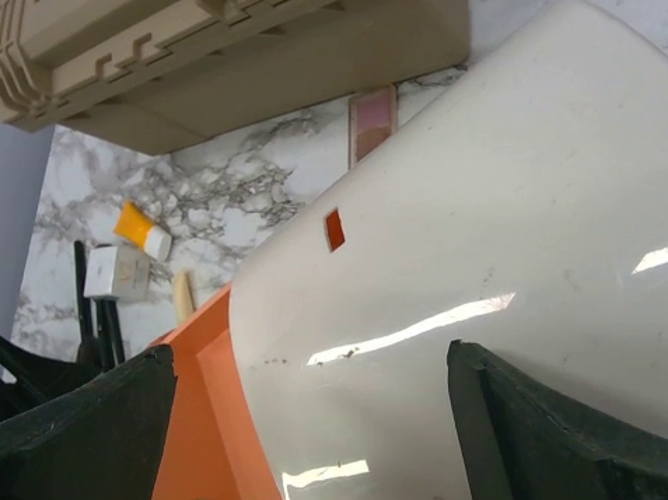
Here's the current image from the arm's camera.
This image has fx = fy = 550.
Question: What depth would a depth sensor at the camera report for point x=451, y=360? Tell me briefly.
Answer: 5.9 inches from the camera.

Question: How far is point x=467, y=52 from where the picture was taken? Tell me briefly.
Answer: It's roughly 17.8 inches from the lens.

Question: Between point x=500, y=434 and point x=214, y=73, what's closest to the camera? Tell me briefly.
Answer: Point x=500, y=434 is in front.

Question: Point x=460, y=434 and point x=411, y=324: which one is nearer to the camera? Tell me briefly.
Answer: That would be point x=460, y=434.

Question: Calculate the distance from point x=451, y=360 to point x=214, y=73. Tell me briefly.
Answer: approx 15.6 inches

